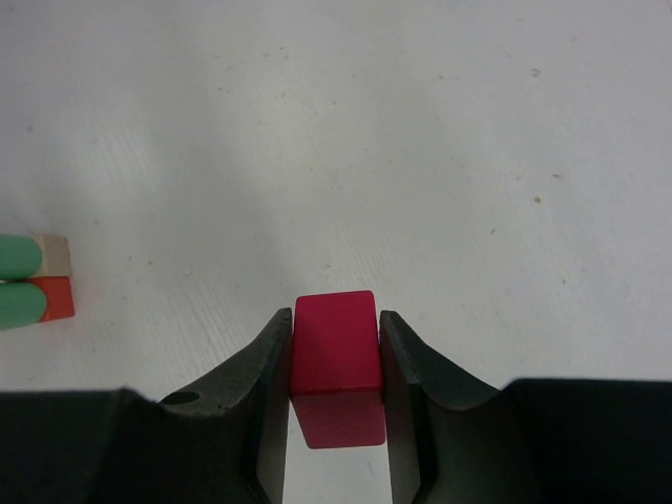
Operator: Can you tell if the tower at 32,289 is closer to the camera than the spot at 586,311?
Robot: Yes
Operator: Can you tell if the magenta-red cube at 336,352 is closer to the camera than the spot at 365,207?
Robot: Yes
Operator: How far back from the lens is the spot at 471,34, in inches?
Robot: About 13.5 in from the camera.
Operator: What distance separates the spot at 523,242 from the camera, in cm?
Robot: 33.8 cm, roughly.
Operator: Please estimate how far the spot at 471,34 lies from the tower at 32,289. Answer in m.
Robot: roughly 0.381 m
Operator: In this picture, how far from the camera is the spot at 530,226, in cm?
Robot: It's 34.0 cm away.
